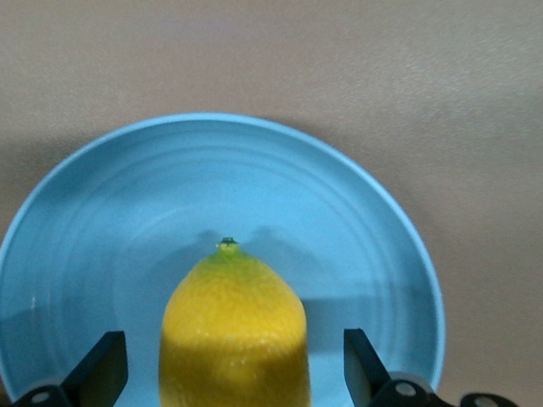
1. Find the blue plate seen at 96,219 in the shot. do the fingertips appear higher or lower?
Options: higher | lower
lower
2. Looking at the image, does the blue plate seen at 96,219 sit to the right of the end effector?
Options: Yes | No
No
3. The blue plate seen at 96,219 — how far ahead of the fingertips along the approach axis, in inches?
0.3 in.
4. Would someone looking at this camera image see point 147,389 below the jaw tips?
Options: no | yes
yes
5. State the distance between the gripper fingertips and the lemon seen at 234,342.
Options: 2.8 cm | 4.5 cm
4.5 cm
